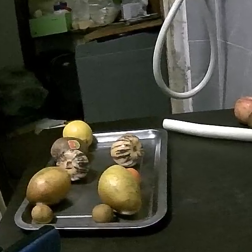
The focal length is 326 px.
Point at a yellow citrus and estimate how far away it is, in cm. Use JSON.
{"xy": [77, 130], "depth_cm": 58.7}
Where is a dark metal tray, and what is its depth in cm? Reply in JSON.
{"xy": [156, 167], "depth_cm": 52.3}
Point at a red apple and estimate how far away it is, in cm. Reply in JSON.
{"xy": [248, 107], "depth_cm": 63.8}
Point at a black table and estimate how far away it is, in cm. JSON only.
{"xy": [227, 198], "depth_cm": 43.7}
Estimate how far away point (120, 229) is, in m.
0.373
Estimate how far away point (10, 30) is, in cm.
190.2
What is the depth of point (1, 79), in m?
1.765
